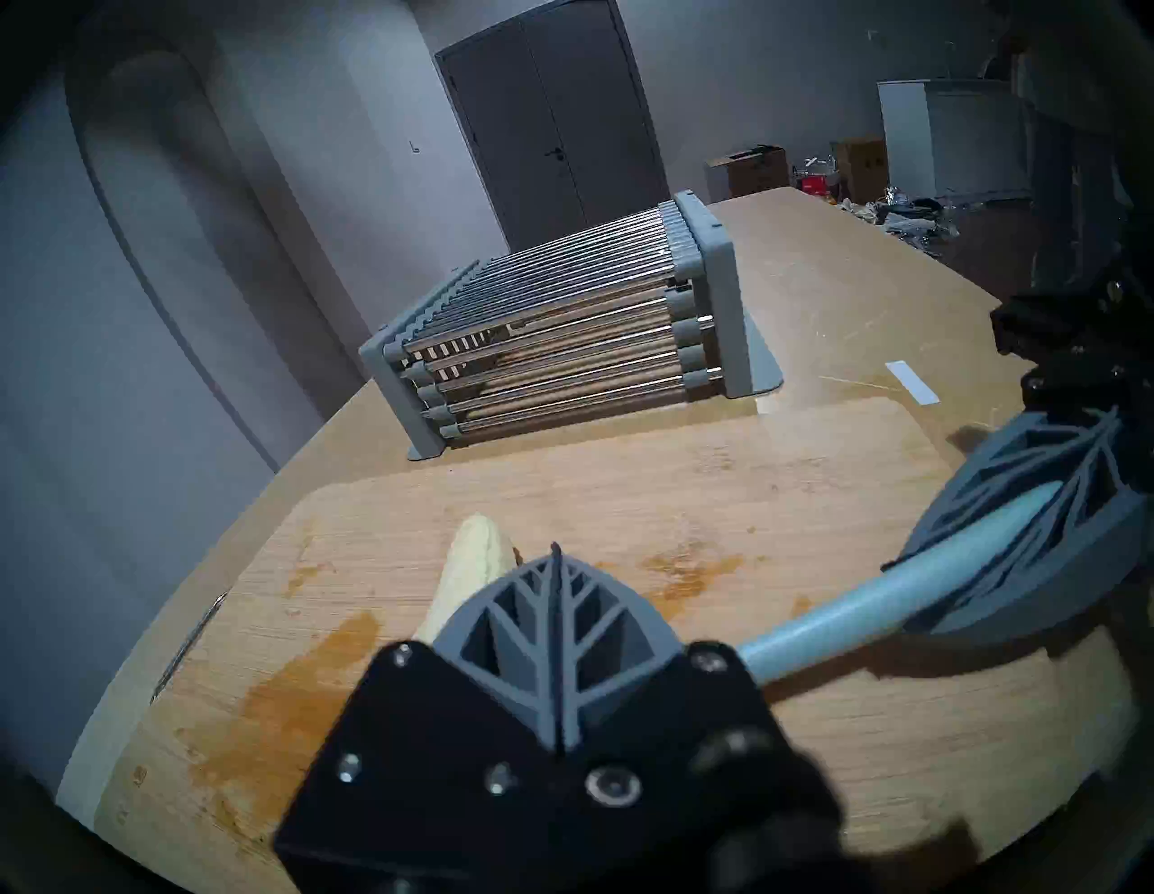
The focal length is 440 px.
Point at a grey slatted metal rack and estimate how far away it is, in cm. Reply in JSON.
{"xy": [623, 312], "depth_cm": 23.7}
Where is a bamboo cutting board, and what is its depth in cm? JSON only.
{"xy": [743, 522], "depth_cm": 15.8}
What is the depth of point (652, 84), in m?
3.170
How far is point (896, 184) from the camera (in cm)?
286.7
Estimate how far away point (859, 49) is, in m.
2.608
